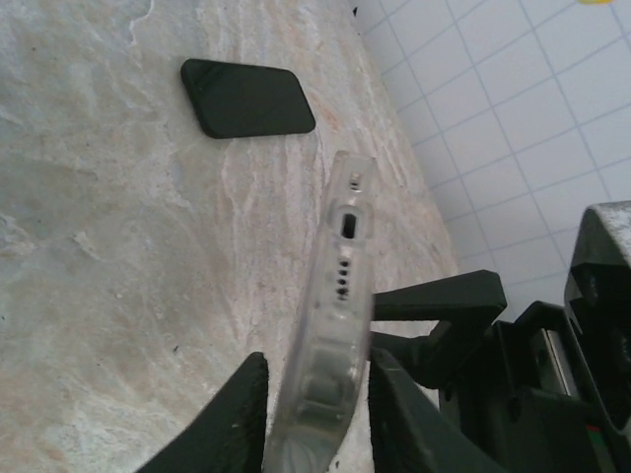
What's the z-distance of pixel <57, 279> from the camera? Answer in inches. 9.1 inches
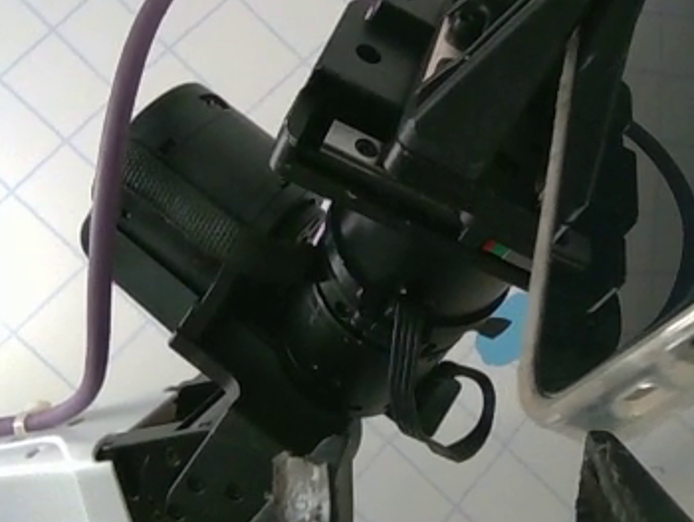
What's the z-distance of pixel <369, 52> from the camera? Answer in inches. 7.8 inches
